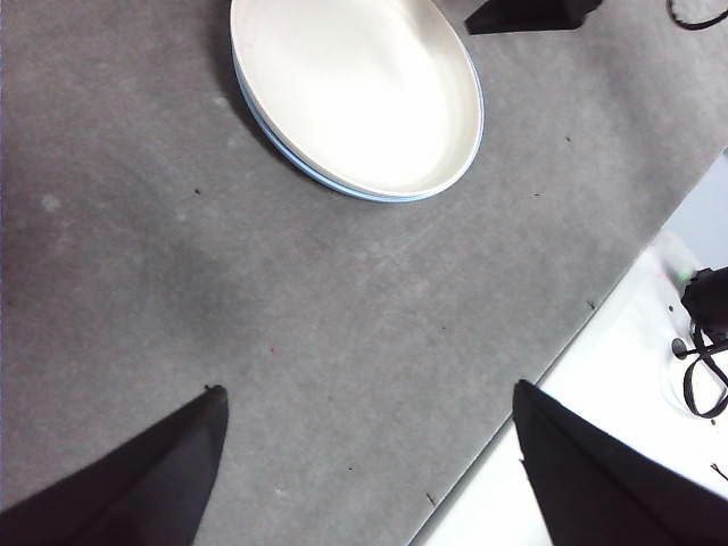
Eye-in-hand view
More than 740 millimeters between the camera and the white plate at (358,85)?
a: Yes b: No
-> b
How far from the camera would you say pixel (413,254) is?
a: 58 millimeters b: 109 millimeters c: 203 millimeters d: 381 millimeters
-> d
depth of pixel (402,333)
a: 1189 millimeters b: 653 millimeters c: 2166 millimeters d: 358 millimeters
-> d
